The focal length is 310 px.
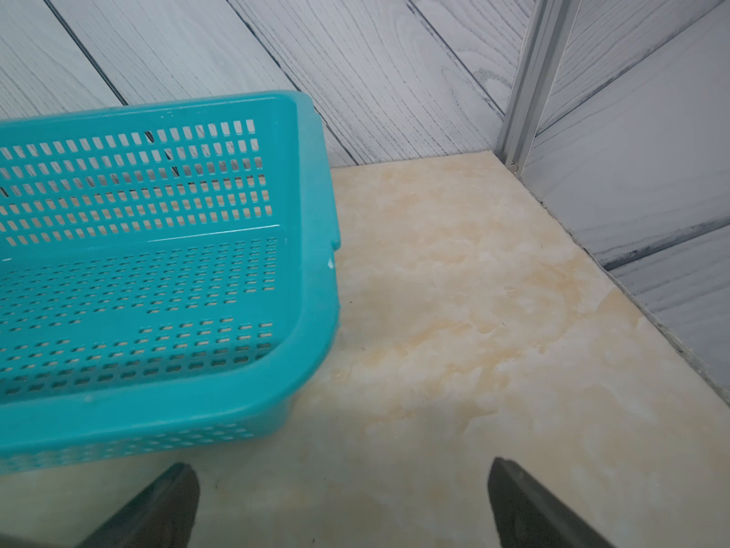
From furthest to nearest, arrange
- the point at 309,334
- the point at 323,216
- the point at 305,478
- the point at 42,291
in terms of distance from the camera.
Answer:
the point at 42,291 → the point at 305,478 → the point at 323,216 → the point at 309,334

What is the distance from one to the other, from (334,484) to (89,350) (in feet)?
0.63

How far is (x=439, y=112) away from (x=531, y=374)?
0.30 m

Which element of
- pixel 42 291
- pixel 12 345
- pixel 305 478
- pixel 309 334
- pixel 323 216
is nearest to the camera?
pixel 309 334

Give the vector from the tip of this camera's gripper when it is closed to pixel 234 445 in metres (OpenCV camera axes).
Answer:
(-0.067, 0.033, 0.069)

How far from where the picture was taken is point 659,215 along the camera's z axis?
0.912 ft

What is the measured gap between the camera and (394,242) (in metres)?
0.28

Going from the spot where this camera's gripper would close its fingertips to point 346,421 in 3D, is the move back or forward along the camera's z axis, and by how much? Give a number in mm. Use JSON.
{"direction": "forward", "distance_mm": 80}

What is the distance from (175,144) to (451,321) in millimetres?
262

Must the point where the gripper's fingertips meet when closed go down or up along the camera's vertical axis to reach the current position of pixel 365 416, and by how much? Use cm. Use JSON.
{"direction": "down", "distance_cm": 2.2}

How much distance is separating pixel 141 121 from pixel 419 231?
0.828ft

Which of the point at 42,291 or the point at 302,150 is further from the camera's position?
the point at 42,291

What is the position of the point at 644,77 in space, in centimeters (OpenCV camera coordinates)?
(23.5, -15.4, 28.7)

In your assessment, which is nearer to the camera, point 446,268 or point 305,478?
point 305,478

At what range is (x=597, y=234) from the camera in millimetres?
323

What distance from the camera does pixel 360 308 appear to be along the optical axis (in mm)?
231

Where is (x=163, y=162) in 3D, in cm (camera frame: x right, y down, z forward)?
(-17.6, -9.0, 26.0)

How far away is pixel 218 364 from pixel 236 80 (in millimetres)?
287

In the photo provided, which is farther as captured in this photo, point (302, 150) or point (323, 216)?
point (302, 150)

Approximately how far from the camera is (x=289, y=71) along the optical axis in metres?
0.33

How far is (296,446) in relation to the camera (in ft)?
0.53

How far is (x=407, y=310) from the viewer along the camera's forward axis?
0.23 metres

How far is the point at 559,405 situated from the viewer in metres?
0.18

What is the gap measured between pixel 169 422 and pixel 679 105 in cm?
38.6

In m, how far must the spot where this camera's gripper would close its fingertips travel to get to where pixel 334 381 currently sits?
0.10

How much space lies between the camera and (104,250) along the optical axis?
10.86 inches

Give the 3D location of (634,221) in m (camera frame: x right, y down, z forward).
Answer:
(0.239, -0.043, 0.295)
